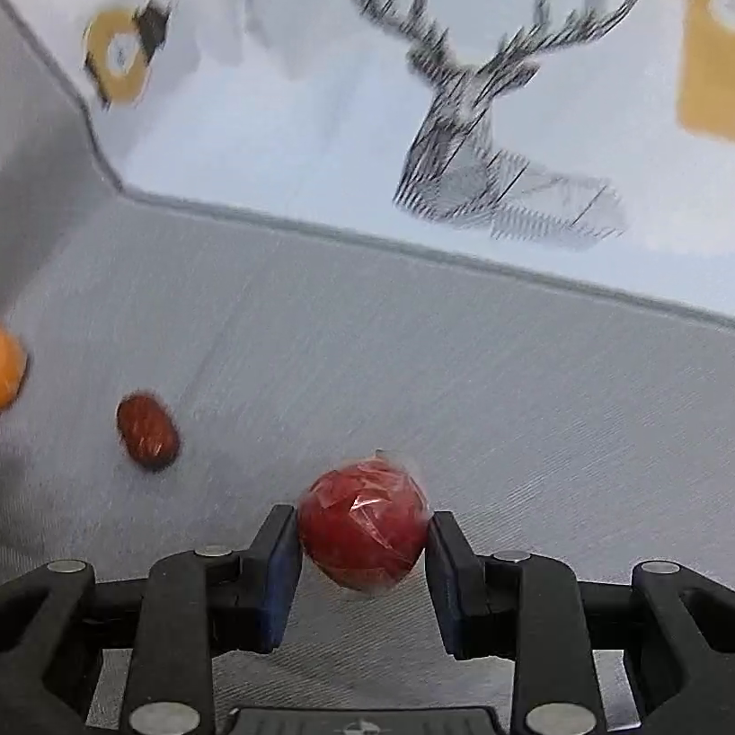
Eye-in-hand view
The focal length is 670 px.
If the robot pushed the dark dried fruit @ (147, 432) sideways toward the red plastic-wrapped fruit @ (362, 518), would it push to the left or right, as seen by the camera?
Right.
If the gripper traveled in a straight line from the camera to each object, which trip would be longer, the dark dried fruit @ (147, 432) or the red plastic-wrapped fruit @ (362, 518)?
The dark dried fruit.
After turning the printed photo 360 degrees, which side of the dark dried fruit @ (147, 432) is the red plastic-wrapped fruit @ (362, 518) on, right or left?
Right.
